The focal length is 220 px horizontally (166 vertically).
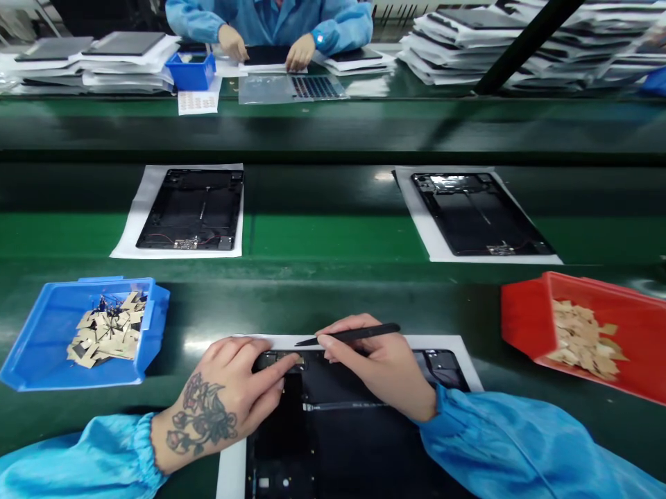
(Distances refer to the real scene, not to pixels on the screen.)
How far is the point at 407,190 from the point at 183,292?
0.466 meters

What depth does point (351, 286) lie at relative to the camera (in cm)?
33.5

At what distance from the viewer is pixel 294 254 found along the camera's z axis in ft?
1.139

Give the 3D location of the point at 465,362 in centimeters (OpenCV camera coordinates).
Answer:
(14.6, 17.6, 31.6)

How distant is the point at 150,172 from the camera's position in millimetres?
359

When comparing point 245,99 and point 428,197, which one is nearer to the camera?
point 428,197

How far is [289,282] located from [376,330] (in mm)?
134

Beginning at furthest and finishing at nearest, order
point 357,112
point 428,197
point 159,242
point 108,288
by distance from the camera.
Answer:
point 357,112 → point 428,197 → point 159,242 → point 108,288

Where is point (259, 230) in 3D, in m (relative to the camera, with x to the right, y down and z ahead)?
(-0.125, -0.043, 0.361)

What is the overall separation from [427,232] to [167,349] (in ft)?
1.492

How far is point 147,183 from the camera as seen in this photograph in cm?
34.3

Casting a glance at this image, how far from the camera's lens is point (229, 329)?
0.845 feet

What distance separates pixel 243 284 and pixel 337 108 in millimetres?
901

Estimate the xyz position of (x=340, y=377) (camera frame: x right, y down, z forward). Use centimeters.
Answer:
(0.5, 19.3, 26.4)

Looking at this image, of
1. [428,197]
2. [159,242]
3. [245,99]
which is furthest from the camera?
[245,99]

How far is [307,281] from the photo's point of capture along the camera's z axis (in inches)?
12.60

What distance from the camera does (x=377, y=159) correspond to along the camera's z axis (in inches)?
54.47

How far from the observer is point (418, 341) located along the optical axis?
0.316m

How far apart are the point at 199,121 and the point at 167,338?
84.3cm

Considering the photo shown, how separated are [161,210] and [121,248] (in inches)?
4.52

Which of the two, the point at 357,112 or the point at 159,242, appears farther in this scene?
the point at 357,112

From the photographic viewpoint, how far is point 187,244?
0.304 m

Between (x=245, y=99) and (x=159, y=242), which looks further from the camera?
(x=245, y=99)
